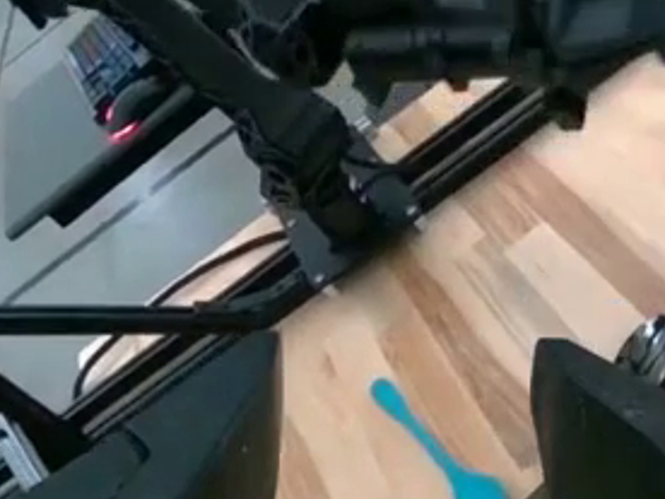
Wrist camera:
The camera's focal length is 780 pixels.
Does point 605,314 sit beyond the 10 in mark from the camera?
Yes
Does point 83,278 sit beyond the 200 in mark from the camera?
No
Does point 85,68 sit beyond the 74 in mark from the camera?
No
